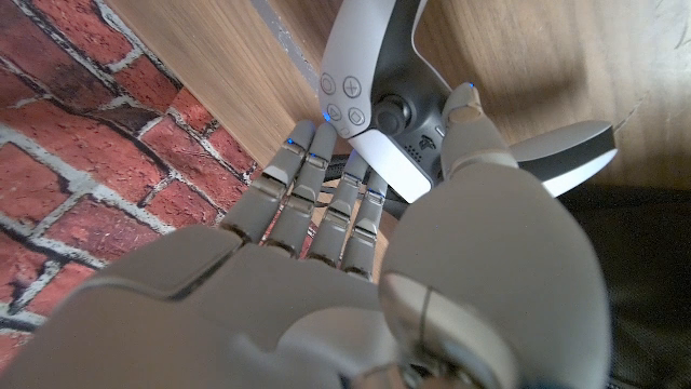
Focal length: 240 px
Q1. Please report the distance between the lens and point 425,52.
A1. 17.3 cm

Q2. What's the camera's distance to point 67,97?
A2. 33.3 cm

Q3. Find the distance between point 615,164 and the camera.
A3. 16.3 cm

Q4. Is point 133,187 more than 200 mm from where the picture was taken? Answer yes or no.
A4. yes

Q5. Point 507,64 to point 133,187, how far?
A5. 42.8 cm

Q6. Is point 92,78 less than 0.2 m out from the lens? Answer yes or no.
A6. no

